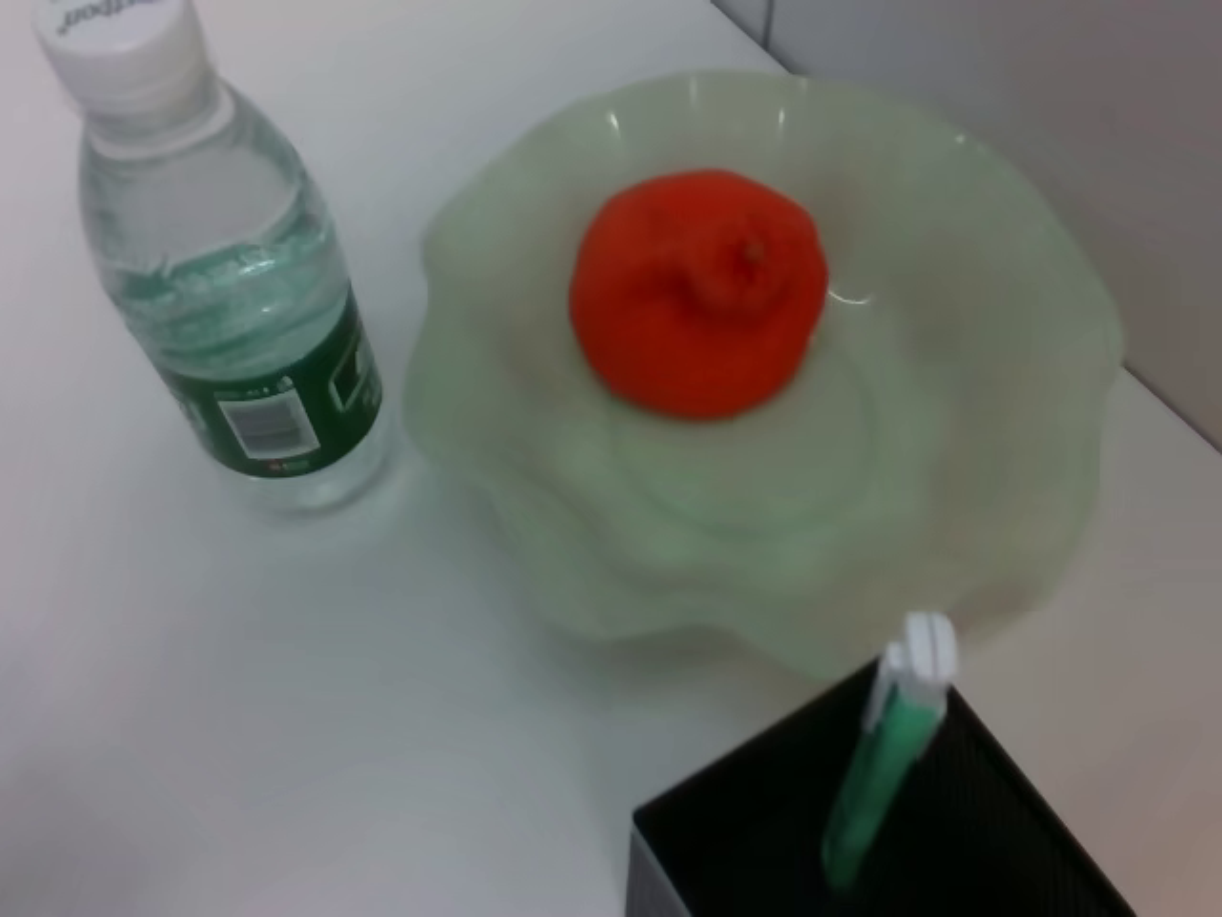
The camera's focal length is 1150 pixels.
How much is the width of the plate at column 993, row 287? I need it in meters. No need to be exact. 0.20 m
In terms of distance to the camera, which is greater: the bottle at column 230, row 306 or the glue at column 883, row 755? The bottle
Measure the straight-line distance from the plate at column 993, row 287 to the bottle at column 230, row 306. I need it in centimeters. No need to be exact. 24 cm
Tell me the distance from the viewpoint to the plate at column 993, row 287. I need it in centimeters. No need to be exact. 38 cm
